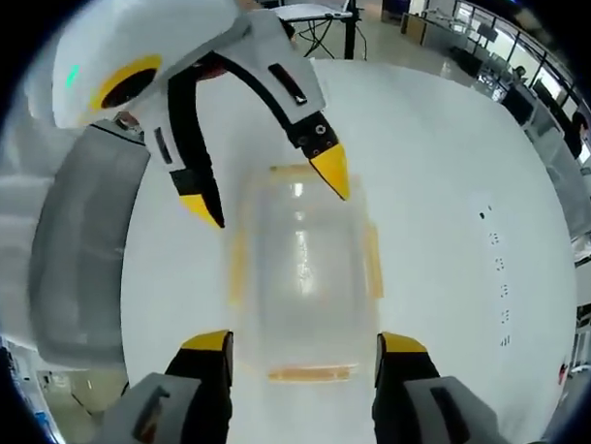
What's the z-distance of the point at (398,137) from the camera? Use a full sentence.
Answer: The camera's distance to the point at (398,137) comes out to 28.4cm.
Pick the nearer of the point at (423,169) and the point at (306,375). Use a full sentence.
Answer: When the point at (423,169) and the point at (306,375) are compared by distance to the camera, the closer is the point at (306,375).
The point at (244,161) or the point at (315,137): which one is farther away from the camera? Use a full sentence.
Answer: For the point at (244,161) versus the point at (315,137), the deeper object is the point at (244,161).
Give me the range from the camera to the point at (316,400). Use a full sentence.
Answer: Seen from the camera, the point at (316,400) lies at a depth of 15.6cm.
